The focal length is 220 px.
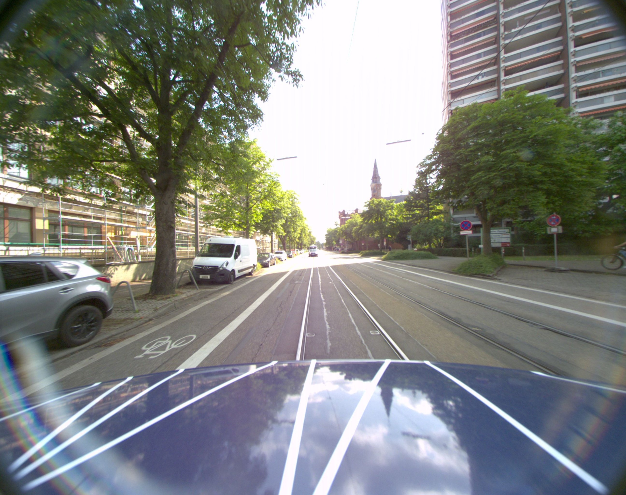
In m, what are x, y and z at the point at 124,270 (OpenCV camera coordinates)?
(-9.08, 1.00, 10.54)

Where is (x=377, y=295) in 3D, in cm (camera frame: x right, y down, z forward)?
(226, 163, 783)

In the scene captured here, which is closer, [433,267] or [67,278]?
[67,278]

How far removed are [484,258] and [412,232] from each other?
1926cm

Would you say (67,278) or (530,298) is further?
(530,298)

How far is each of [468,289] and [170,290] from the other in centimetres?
1100

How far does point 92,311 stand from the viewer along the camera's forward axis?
4.26 m

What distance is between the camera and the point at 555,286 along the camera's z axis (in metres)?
8.66

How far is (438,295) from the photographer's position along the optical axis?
7732 millimetres

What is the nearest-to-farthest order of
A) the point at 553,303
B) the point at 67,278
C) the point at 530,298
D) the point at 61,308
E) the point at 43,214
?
the point at 61,308, the point at 67,278, the point at 553,303, the point at 530,298, the point at 43,214

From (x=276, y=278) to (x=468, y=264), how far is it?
50.2ft

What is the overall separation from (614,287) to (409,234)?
31303mm

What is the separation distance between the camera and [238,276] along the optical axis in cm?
1198

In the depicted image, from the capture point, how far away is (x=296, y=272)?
15.8m

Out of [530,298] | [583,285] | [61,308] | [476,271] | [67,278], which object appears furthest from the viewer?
[476,271]

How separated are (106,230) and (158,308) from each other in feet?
62.5

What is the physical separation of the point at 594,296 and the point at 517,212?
289 inches

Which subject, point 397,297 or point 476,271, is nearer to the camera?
point 397,297

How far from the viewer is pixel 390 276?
1297 centimetres

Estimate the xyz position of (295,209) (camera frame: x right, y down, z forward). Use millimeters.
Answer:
(-3156, -6745, 36875)

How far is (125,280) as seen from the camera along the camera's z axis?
10556 millimetres

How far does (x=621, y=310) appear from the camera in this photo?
569 cm

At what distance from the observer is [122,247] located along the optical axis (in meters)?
20.7
